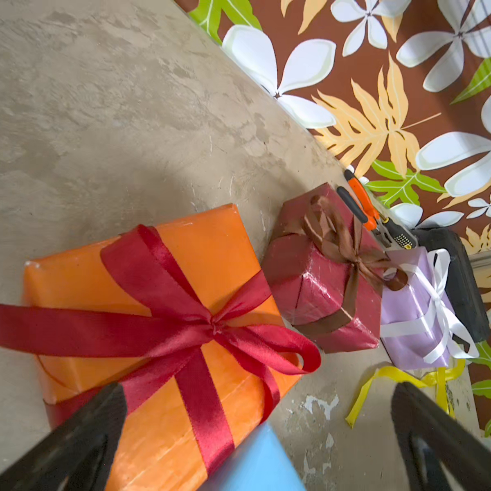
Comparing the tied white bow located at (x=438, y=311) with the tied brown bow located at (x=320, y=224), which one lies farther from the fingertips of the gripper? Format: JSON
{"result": "tied white bow"}
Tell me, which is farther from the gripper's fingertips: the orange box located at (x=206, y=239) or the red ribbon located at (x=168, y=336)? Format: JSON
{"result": "orange box"}
